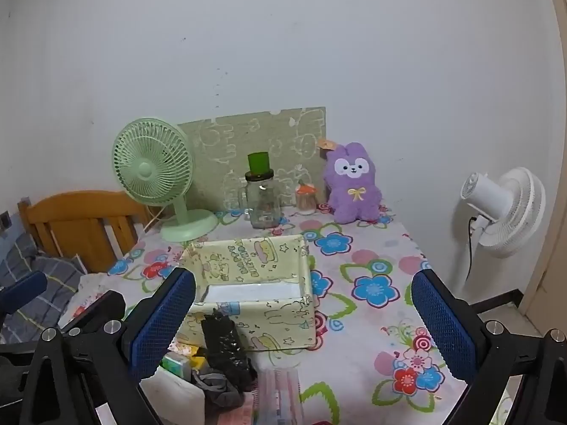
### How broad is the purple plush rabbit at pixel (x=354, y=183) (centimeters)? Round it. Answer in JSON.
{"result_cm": 13}

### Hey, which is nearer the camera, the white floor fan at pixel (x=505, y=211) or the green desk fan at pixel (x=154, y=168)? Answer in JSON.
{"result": "green desk fan"}

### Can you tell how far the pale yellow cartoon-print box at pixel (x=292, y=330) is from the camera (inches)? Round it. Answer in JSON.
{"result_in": 12}

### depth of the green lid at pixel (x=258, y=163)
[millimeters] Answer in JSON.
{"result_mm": 617}

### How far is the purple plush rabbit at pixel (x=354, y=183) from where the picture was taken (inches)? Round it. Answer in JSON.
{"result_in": 25}

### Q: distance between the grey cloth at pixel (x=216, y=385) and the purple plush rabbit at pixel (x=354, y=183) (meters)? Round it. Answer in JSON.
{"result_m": 0.54}

